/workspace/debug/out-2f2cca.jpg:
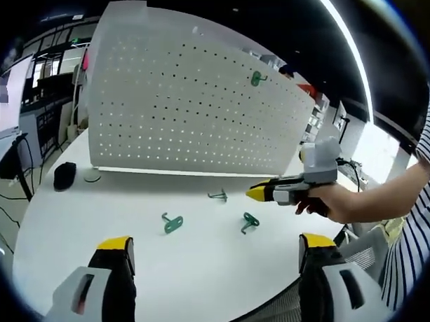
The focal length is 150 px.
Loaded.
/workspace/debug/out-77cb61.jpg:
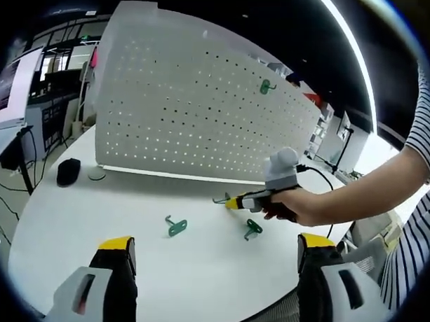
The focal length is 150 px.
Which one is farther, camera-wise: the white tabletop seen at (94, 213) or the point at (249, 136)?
The point at (249, 136) is further.

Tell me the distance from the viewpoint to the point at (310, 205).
Looks like 206 millimeters.

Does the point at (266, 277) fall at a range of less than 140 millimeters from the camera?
no

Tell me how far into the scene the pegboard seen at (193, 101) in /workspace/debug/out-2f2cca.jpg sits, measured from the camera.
I'd say 328 millimeters.

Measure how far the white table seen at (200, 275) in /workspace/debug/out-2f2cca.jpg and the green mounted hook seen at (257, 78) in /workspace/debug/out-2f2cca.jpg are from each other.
They're about 457 millimeters apart.

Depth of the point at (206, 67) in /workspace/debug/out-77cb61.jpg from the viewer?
291 millimeters, roughly.

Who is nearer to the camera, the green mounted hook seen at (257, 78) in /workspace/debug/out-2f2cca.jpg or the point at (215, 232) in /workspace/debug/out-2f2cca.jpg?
The point at (215, 232) in /workspace/debug/out-2f2cca.jpg is closer.

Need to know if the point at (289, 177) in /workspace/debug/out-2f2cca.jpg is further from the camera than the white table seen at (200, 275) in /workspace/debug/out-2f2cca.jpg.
yes

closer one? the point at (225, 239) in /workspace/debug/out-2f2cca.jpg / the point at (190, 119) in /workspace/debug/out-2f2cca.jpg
It's the point at (225, 239) in /workspace/debug/out-2f2cca.jpg.

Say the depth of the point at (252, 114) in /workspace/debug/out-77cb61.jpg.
About 388 millimeters.

